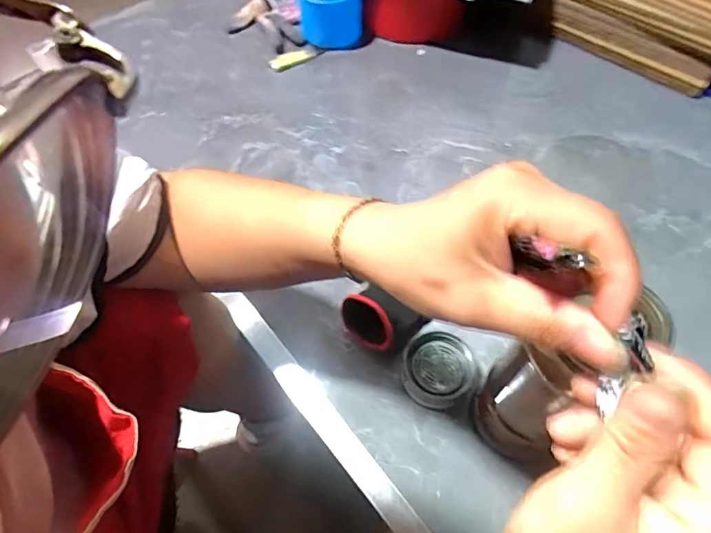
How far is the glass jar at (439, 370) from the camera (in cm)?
44.8
